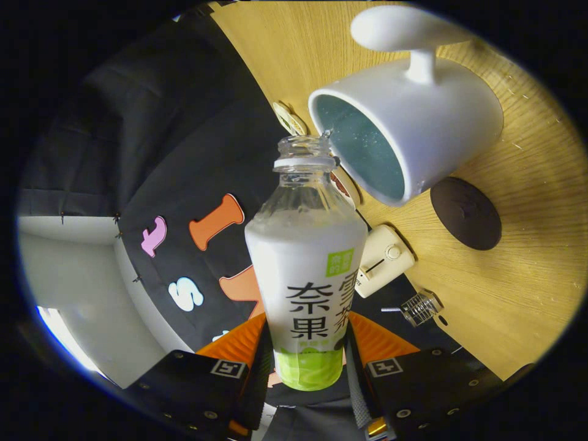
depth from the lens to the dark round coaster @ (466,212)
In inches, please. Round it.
7 inches

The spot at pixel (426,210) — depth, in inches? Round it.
11 inches

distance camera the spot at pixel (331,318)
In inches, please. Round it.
4 inches

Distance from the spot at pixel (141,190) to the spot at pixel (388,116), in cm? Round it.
141 centimeters

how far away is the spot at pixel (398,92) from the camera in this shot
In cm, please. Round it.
6 centimeters

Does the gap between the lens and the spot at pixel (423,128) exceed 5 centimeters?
yes

